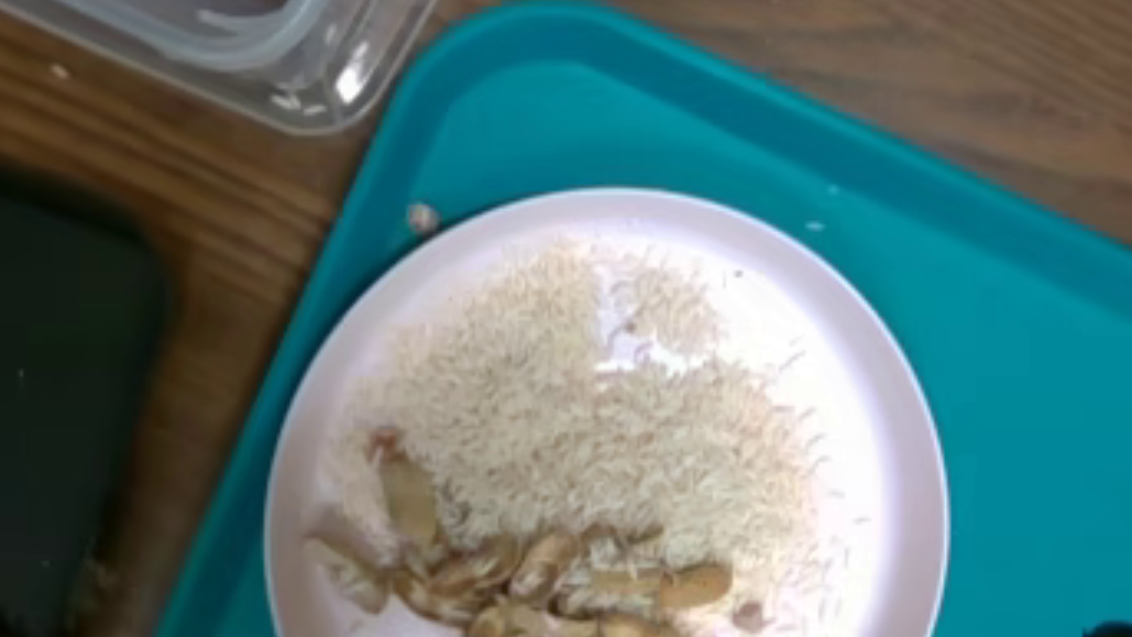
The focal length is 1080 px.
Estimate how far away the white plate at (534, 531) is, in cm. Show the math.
Real size ≈ 18.6 cm
Edge pixels: (265, 531), (945, 531)
Size in the image = 945 - 265 = 680 px
Distance from the camera = focal length × real size / size in the image = 1080 × 18.6 / 680 = 29.5 cm
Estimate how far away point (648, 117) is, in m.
0.310
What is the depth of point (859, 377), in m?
0.303
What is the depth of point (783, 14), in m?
0.317
